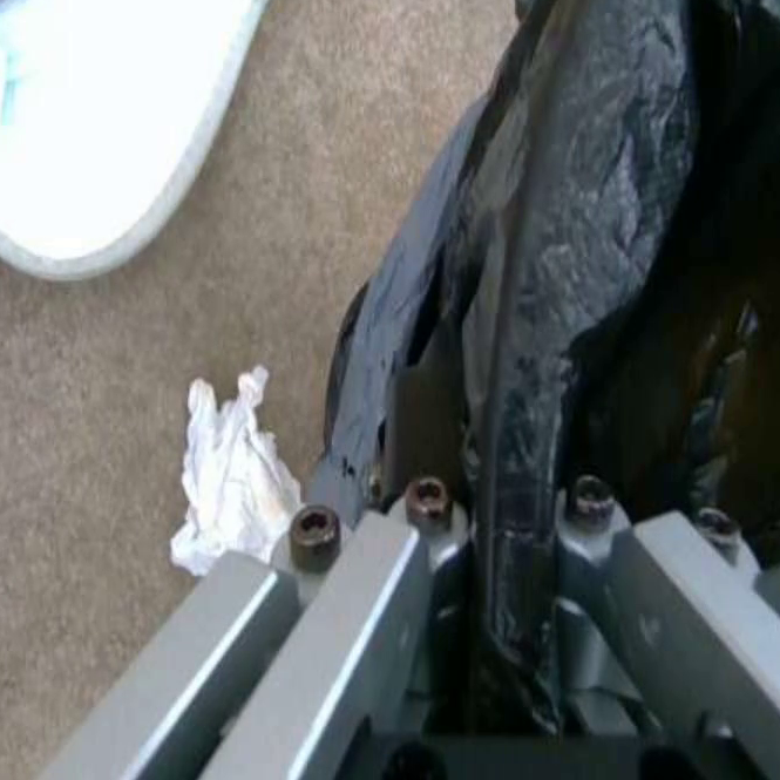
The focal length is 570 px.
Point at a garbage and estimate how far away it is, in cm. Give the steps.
Position in the image: (242, 490)
Edges: (183, 465), (294, 478)
Size in the image = √((294 - 183)² + (478 - 465)²) = 112 px
Physical size ≈ 6.6 cm
Depth = focal length × physical size / size in the image = 570 × 6.6 / 112 = 33.6 cm
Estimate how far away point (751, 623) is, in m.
0.068
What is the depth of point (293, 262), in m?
0.393
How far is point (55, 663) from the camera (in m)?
0.280
